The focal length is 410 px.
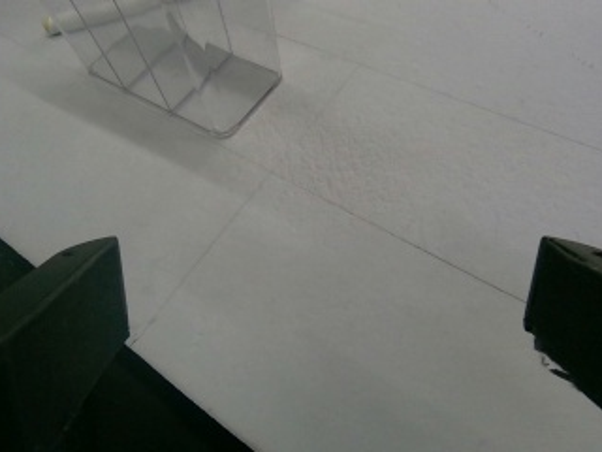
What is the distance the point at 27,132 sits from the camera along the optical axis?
0.815ft

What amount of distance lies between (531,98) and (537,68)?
0.080 ft

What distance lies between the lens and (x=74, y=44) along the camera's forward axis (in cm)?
24.8

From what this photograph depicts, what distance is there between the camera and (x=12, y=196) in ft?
0.74

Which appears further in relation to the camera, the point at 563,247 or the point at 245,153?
the point at 245,153

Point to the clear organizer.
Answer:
(172, 57)

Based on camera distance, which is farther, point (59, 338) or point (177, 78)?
point (177, 78)

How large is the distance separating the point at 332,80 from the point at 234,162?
7.9 cm

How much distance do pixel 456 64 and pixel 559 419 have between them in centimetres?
18.7

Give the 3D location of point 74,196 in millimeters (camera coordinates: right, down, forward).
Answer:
(-125, -16, 220)

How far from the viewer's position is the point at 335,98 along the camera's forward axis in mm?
235

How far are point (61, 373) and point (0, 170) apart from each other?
0.23 metres

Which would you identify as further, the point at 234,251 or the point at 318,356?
the point at 234,251

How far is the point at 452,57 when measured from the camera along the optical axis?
24.3cm

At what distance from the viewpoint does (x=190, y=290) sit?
0.613 ft

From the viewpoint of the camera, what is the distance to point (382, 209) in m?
0.20

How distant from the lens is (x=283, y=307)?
0.18 metres

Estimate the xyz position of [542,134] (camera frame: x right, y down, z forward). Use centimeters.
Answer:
(12.3, -4.7, 21.2)
